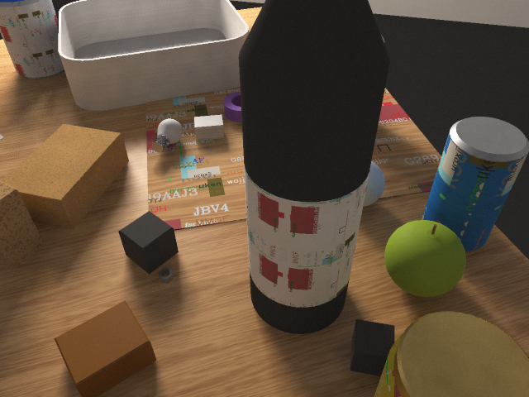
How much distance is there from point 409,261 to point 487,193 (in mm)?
95

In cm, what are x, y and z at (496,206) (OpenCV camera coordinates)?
(21.1, 0.7, 41.4)

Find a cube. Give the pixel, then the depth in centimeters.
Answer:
(149, 241), 42.2 centimeters

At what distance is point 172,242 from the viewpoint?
0.445 meters

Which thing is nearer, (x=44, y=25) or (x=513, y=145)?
(x=513, y=145)

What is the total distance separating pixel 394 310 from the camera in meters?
0.408

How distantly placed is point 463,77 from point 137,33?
7.362 feet

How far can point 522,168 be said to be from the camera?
197.3 cm

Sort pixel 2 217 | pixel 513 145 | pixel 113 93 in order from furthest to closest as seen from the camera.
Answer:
1. pixel 113 93
2. pixel 2 217
3. pixel 513 145

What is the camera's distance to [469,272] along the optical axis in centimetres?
43.9

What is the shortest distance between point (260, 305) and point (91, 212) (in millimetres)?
235

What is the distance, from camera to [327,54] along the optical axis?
0.230 meters

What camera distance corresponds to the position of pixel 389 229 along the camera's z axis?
48.2 cm

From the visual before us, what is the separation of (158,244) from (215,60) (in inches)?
13.57

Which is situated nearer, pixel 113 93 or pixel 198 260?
pixel 198 260

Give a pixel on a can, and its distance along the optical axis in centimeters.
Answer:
[475,177], 39.2 centimeters

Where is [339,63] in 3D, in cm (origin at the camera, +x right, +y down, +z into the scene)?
(3.8, -6.9, 23.2)

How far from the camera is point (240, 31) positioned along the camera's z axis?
0.729 meters

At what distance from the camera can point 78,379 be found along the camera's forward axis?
1.087ft
